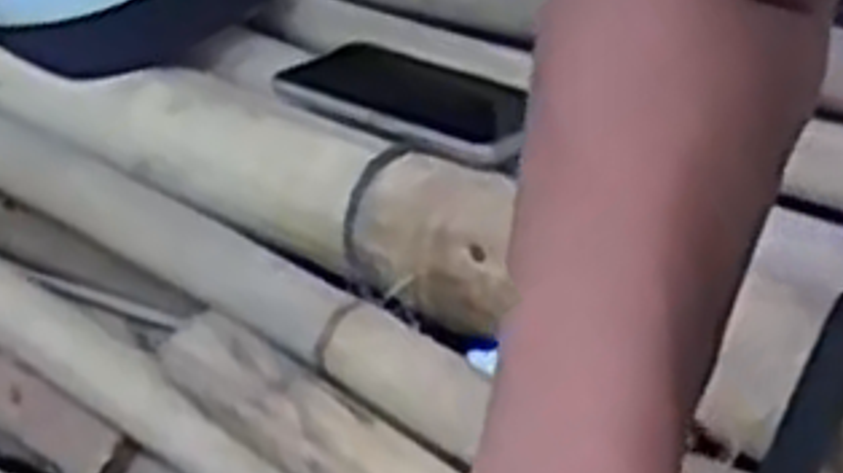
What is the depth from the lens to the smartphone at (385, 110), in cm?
95.3
